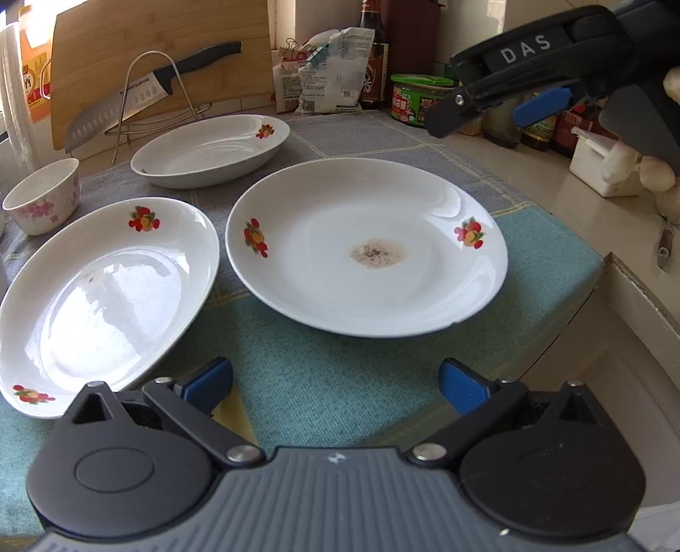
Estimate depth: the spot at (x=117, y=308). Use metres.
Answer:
0.171 m
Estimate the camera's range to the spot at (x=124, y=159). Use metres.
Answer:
0.348 m
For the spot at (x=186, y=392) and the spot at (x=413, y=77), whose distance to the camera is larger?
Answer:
the spot at (x=413, y=77)
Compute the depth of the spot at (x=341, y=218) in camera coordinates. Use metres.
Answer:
0.238 m
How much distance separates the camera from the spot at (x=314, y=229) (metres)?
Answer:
0.228 m
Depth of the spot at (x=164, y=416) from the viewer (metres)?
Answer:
0.073 m
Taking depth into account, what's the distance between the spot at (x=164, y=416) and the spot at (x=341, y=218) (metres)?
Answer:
0.193 m
